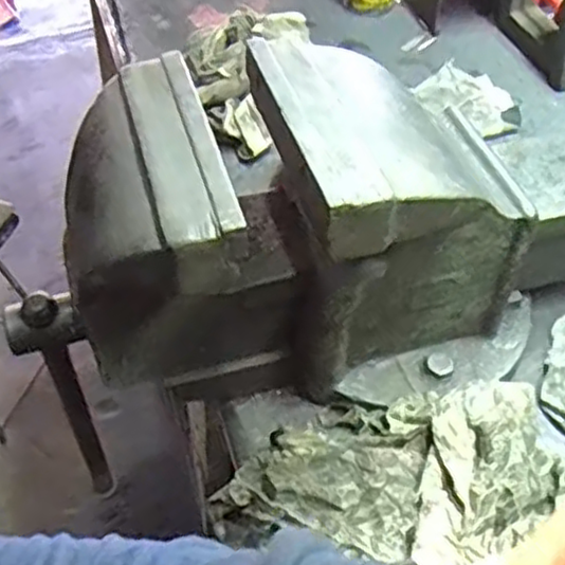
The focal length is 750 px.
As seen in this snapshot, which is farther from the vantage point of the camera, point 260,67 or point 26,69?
point 26,69

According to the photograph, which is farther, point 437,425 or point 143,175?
point 437,425

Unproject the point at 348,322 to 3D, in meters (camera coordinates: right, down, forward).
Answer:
(0.053, 0.031, 0.601)

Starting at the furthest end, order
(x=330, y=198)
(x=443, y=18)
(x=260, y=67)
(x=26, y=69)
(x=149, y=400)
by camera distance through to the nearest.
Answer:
(x=26, y=69), (x=149, y=400), (x=443, y=18), (x=260, y=67), (x=330, y=198)

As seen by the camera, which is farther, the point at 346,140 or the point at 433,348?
the point at 433,348

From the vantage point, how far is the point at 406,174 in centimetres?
49.8

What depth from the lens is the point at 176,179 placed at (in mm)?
474

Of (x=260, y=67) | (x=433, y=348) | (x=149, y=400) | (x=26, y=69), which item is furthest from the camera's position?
(x=26, y=69)

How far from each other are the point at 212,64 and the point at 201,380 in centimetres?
48.5

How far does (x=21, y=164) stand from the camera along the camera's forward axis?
2.004m

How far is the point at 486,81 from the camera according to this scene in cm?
98.0

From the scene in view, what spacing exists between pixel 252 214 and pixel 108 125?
149mm

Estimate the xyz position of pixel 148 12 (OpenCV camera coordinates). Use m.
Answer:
(-0.201, -0.407, 1.105)

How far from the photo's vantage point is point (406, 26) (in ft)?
3.522

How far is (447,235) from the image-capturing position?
0.559m

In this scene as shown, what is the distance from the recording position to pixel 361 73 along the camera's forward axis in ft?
1.926

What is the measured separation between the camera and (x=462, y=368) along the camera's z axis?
2.188ft

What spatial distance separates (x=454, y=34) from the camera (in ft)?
3.504

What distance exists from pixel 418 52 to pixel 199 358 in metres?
0.632

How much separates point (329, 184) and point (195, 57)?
613 mm

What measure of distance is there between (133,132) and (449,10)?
74.2cm

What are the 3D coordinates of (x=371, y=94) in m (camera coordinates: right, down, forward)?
(0.068, -0.144, 0.567)

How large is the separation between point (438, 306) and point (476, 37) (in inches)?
23.07
